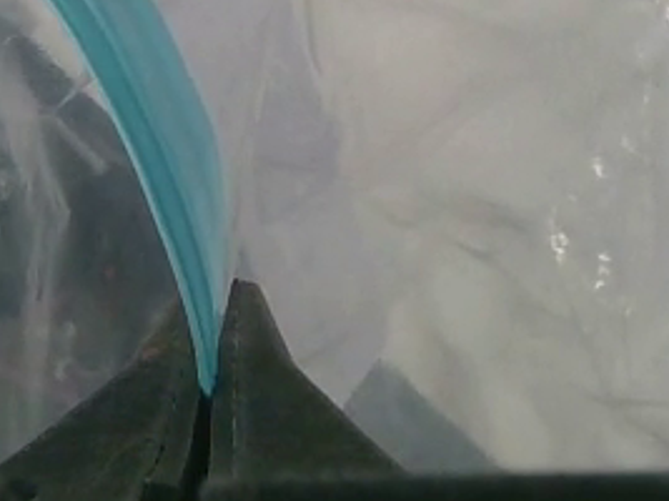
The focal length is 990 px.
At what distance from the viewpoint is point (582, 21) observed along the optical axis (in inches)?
13.61

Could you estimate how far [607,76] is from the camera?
0.373 metres

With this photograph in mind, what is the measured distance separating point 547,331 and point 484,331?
3.1 centimetres

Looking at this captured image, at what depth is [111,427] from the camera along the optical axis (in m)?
0.088

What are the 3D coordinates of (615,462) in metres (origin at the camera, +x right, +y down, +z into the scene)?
(0.112, 0.084, 0.410)

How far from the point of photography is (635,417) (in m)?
0.400

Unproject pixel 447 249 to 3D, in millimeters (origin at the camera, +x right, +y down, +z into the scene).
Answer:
(50, -1, 447)

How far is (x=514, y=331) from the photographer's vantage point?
1.417 feet

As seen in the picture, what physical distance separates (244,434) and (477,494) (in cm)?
5.4

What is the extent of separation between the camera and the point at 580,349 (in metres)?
0.411

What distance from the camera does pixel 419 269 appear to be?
46.2 centimetres

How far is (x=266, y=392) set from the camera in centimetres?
9.7
